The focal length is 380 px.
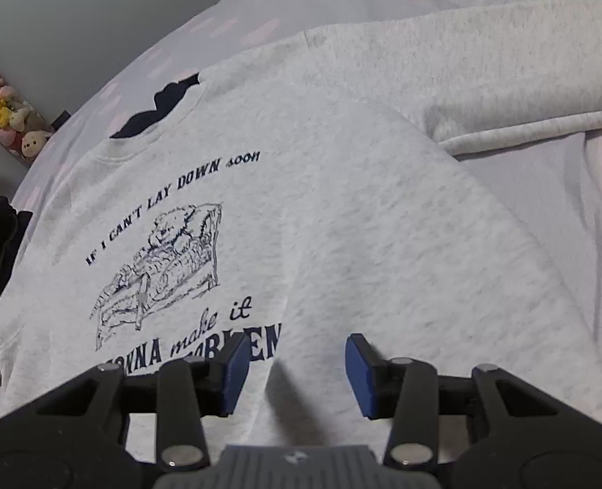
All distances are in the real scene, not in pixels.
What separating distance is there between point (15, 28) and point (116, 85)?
1.237 m

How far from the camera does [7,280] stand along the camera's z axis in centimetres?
46.4

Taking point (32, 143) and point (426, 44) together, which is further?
point (32, 143)

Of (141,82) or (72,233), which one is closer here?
(72,233)

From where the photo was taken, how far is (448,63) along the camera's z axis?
0.286 metres

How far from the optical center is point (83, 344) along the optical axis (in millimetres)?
304

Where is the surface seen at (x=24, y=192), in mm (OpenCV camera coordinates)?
(-714, -136, 823)

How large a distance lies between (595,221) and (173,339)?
0.270 meters

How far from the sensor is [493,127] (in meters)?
0.222

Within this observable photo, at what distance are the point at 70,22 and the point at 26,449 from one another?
2.066 m

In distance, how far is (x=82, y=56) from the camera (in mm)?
1570

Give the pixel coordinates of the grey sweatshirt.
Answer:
[330,232]

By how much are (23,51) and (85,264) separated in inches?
74.47

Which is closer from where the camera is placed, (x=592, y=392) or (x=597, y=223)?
(x=592, y=392)

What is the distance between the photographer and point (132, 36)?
5.139 feet

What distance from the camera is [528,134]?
8.16 inches

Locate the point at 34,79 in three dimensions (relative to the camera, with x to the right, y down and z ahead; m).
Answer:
(-1.400, -0.874, 1.579)

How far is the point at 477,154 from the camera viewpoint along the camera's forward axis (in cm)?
22.9
